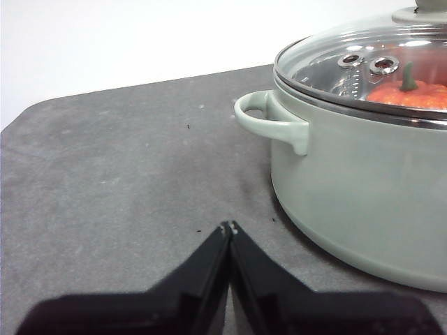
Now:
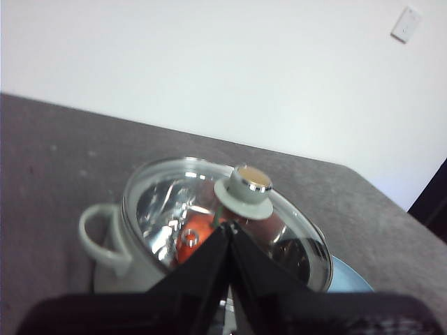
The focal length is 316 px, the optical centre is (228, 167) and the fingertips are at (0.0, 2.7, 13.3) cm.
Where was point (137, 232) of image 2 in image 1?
[303, 88]
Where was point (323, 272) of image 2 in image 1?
out of view
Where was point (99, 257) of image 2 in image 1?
[268, 130]
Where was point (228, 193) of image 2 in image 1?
[419, 13]
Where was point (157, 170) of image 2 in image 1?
[303, 50]
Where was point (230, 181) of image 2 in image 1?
[416, 3]
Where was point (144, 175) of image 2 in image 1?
[291, 59]
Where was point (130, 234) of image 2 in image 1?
[296, 95]
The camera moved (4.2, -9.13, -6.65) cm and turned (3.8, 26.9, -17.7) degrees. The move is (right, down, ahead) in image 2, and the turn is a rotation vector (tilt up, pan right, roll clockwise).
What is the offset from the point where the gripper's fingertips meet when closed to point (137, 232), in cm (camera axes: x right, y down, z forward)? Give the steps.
In image 1: (303, 88)
Lens distortion: small
With the camera's turn undone = (303, 88) rotated by (-3.8, -26.9, 17.7) degrees = (171, 114)
Shift in y = 114 − 232 = -118 px
Pixels from centre = 114 − 167 = -53 px
Depth = (focal length × move down − pixels from centre × move ahead) / shift = (316 × (-9.13) − (-53) × (-6.65)) / (-118) = (-2885.08 − 352.45) / (-118) = -3237.53 / (-118) = 27.4 cm
Right of the camera = (x − centre x) × depth / focal length = (137 − 228) × 27.4 / 316 = -7.9 cm
Down from the camera = (y − centre y) × depth / focal length = (232 − 167) × 27.4 / 316 = 5.6 cm
Offset = (right, down, depth) − fingertips = (-7.9, 5.6, 27.4) − (0.0, 2.7, 13.3) = (-7.9, 2.9, 14.1) cm
Between the fingers? no
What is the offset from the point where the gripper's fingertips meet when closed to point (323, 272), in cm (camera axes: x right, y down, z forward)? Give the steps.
In image 1: out of view, so can't triangulate
Estimated depth ≈ 34.5 cm
Right of the camera ≈ 10.2 cm
Down from the camera ≈ 11.4 cm
Offset = (right, down, depth) − fingertips = (10.2, 11.4, 34.5) − (0.0, 2.7, 13.3) = (10.2, 8.7, 21.2) cm
Between the fingers? no
